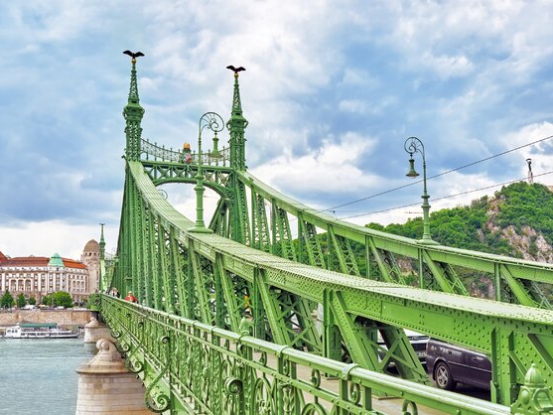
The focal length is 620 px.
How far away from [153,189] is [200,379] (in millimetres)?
18043

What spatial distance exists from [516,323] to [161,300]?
16.6m

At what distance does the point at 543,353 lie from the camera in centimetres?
521

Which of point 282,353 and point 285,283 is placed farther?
point 285,283

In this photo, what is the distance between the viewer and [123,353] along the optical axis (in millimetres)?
17699

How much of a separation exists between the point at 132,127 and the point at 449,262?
63.0ft

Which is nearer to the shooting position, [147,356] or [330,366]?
[330,366]

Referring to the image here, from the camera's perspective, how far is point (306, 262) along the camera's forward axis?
28.5 m

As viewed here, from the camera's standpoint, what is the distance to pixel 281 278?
10.2 meters

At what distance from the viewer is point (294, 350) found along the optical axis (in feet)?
16.2

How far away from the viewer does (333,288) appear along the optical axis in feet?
27.1

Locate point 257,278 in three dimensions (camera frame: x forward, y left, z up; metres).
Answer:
(11.21, 0.34, -1.28)

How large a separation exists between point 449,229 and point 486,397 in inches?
1844

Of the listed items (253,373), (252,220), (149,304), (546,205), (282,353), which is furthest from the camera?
(546,205)

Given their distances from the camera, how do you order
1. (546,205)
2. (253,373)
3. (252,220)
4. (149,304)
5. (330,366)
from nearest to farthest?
(330,366) → (253,373) → (149,304) → (252,220) → (546,205)

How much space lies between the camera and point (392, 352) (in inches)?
352

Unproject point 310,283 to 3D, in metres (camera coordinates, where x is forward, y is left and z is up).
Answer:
(8.91, -0.48, -1.09)

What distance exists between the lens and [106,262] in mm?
66349

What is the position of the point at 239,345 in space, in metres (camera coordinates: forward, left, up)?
(6.47, 0.38, -1.44)

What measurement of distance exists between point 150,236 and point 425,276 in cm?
1002

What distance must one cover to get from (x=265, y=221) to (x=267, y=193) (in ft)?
5.39

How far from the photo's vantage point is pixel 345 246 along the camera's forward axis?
68.2 ft

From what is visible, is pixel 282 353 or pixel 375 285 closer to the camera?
pixel 282 353
